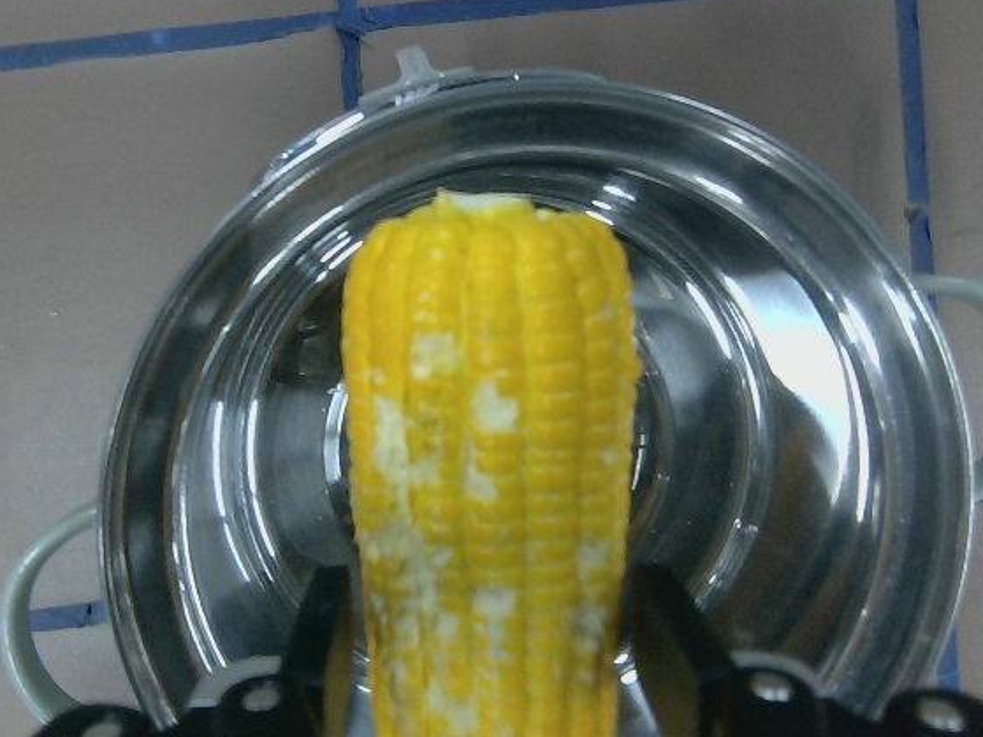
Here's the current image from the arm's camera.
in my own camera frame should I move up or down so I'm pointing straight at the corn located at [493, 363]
up
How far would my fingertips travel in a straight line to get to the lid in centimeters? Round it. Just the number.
16
